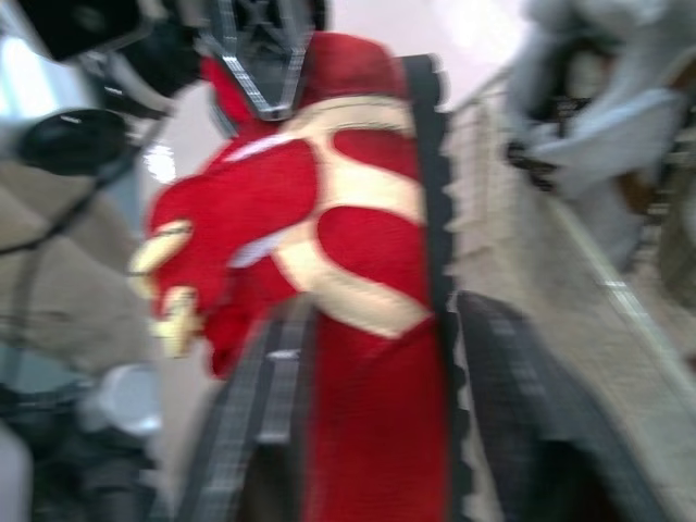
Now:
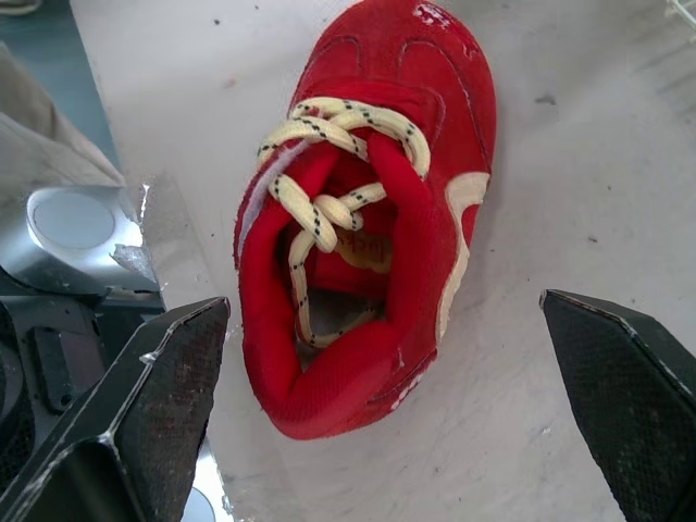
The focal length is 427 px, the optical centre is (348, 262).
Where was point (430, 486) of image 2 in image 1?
out of view
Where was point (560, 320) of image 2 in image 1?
on the gripper
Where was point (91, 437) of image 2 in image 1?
on the gripper
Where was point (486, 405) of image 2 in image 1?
out of view
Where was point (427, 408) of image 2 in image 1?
out of view
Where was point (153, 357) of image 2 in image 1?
on the gripper
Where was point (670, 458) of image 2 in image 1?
on the gripper
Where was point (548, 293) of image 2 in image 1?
on the gripper
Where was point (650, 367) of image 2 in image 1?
on the gripper
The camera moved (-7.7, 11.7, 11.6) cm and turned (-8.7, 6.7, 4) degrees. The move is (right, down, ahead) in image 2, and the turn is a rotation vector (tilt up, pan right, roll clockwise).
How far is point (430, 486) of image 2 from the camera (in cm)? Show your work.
Same point in image 1: out of view, so can't triangulate
Depth by eye ≈ 14.0 cm
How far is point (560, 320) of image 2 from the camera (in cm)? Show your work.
Same point in image 1: it moves with the camera, so can't triangulate
Depth by eye ≈ 9.2 cm
